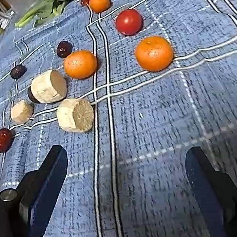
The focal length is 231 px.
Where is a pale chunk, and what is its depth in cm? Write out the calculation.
Location: (74, 114)
Endpoints: (56, 115), (93, 115)
Size in pixels = 93 − 56 = 37 px
Actual size ≈ 3.3 cm
Distance = focal length × actual size / size in pixels = 231 × 3.3 / 37 = 20.6 cm
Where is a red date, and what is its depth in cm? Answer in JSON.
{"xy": [3, 139], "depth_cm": 24.2}
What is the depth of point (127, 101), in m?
0.206
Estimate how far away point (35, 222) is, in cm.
6.8
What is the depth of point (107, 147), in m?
0.184
